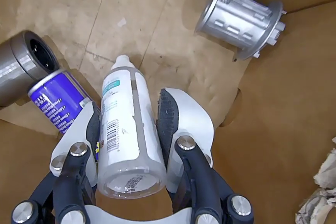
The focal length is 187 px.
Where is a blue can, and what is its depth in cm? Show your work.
Location: (59, 95)
Edge pixels: (44, 113), (78, 83)
Apparent size = sqrt((78 - 44)^2 + (113 - 83)^2) = 45 px
Physical size: about 4.0 cm
Distance from the camera = focal length * physical size / apparent size = 187 * 4.0 / 45 = 16.6 cm
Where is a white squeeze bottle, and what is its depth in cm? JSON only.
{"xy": [126, 148], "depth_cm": 9.4}
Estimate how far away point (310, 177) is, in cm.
10.1
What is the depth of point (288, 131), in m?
0.13
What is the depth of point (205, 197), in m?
0.07
